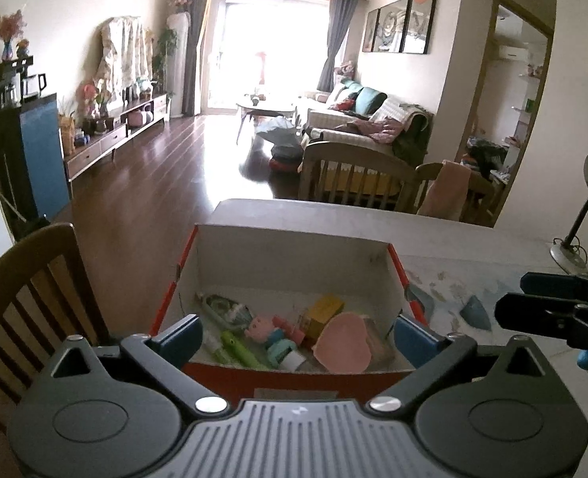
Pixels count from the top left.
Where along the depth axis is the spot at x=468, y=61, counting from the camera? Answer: ~1.67 meters
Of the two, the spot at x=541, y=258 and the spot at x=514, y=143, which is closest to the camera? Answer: the spot at x=541, y=258
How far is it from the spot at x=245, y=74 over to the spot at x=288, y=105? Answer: ~1.49 meters
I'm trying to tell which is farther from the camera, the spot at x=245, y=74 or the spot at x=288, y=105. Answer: the spot at x=245, y=74
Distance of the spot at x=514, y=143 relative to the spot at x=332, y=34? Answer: ~3.12 meters
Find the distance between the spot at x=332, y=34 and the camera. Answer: ~3.85 meters
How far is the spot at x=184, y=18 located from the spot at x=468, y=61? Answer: ~3.86 meters
